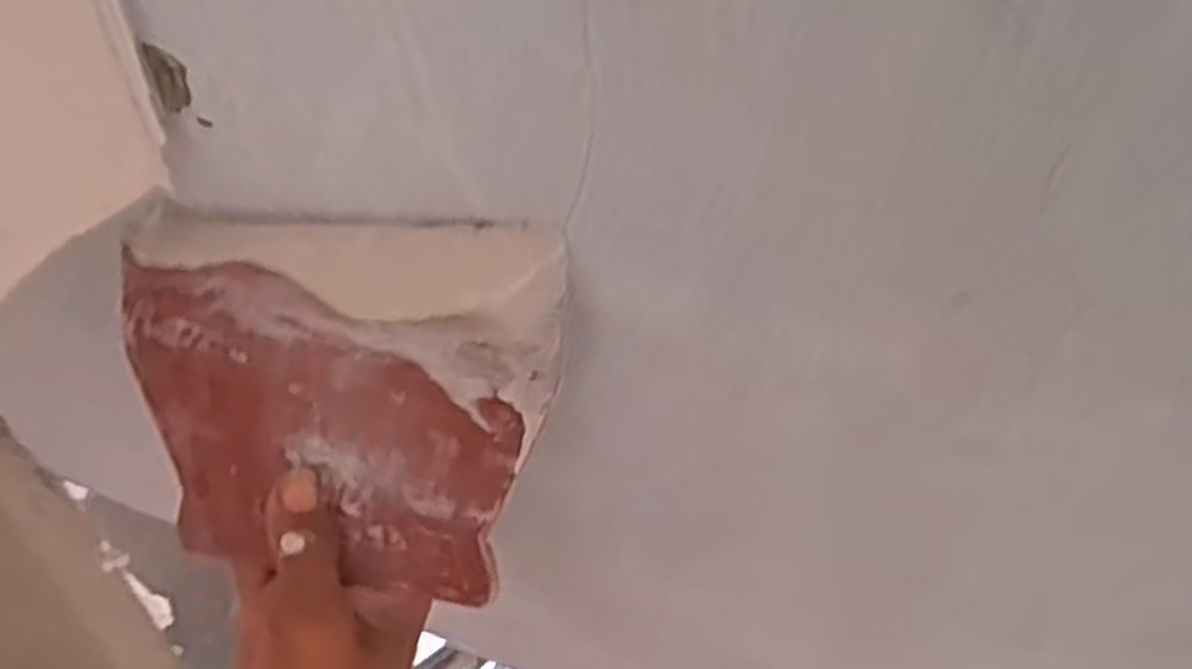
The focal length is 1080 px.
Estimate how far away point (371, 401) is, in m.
0.42
